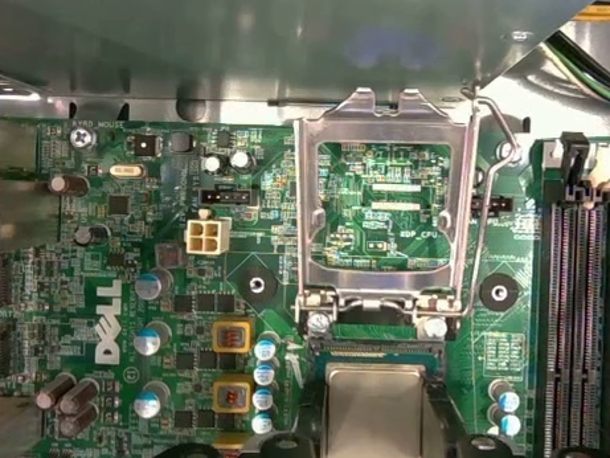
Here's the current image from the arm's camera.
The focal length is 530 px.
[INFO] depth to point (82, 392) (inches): 6.5
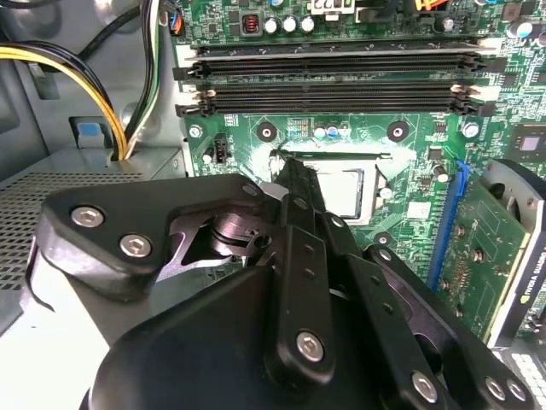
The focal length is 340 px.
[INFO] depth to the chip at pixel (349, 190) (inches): 8.2
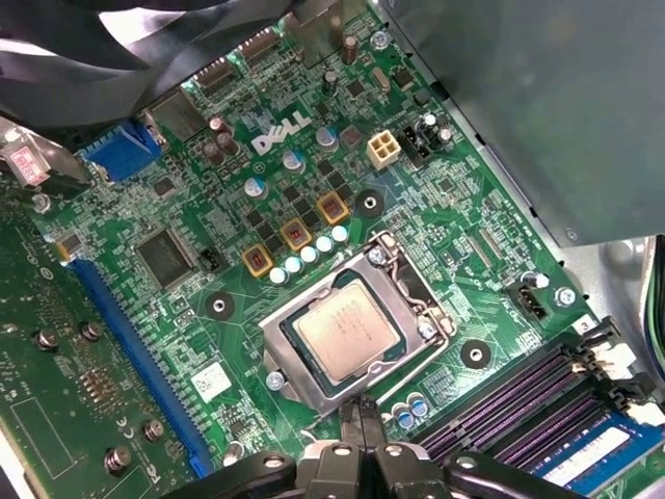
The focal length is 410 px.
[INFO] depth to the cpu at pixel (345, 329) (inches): 6.4
